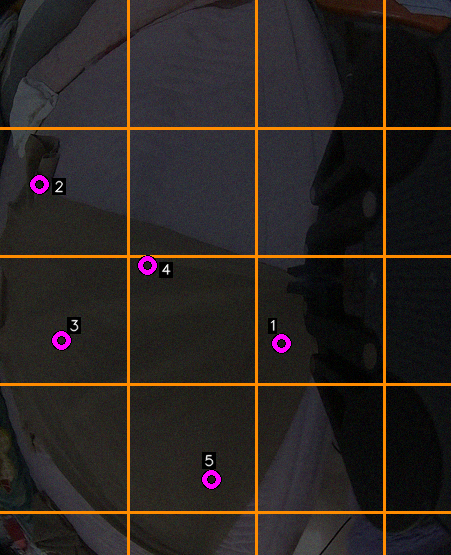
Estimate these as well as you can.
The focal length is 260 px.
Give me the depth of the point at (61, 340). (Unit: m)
About 0.235 m
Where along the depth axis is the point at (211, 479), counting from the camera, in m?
About 0.164 m
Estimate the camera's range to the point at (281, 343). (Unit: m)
About 0.156 m
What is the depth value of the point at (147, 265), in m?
About 0.186 m
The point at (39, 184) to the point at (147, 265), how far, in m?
About 0.284 m
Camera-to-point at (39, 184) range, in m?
About 0.288 m
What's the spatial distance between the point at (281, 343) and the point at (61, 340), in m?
About 0.238 m
